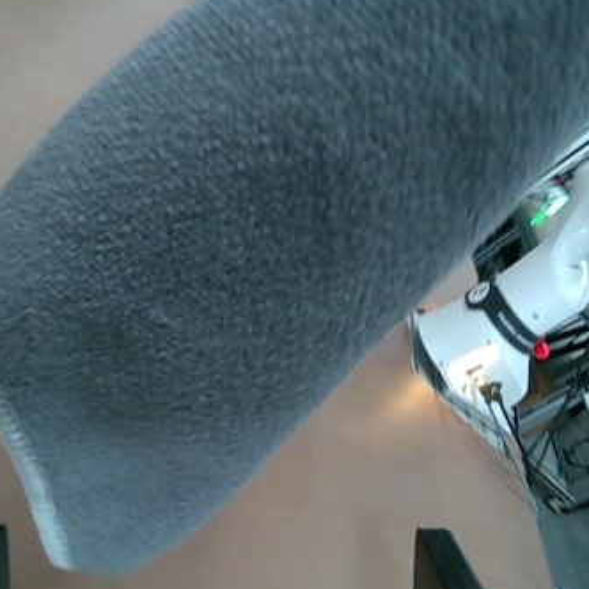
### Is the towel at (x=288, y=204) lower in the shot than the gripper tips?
no

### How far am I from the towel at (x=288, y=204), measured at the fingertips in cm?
8.2

